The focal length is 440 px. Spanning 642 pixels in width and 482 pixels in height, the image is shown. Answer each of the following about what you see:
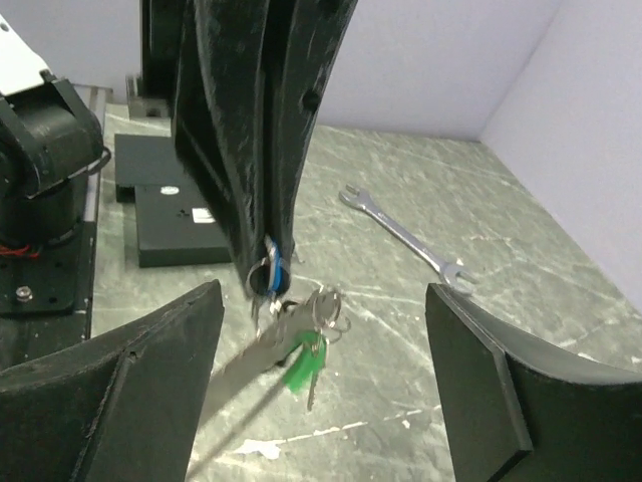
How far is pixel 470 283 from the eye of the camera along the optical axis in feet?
1.819

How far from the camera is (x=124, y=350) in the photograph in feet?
0.295

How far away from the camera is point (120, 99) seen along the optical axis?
0.647 m

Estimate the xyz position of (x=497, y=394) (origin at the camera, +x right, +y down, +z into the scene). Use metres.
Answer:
(0.034, 0.029, 0.081)

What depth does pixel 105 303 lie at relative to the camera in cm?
39.8

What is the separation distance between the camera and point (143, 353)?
3.61 inches

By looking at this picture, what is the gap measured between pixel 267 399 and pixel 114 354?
0.306 meters

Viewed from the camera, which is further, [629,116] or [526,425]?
[629,116]

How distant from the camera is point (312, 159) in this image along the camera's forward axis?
2.178ft

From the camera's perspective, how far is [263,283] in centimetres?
17.6

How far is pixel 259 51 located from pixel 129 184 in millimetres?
391

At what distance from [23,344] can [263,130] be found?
31.2 cm

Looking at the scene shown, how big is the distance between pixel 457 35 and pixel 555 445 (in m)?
0.796

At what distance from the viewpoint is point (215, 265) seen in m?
0.462

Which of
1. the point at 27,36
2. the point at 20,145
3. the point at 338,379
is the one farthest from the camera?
the point at 27,36

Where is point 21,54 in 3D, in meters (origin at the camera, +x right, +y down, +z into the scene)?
(-0.224, -0.139, 0.332)

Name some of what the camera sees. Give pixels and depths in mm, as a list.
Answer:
- blue key (277,267): 171 mm

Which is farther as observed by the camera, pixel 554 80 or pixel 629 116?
pixel 554 80
